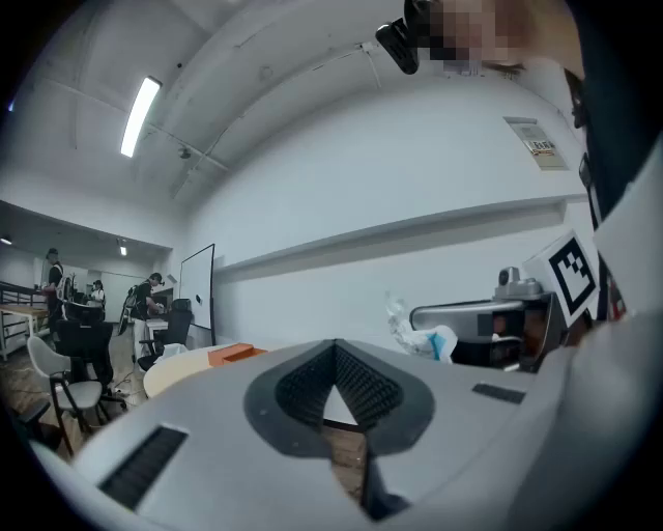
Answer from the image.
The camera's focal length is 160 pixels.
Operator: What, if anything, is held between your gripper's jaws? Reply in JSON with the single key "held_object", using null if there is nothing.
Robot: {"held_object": null}
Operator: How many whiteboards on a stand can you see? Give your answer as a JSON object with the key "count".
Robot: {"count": 1}
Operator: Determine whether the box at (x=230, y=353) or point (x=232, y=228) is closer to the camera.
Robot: the box at (x=230, y=353)
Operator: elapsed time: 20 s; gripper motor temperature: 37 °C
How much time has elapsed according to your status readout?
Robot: The elapsed time is 20 seconds.
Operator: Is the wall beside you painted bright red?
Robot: No, it's white.
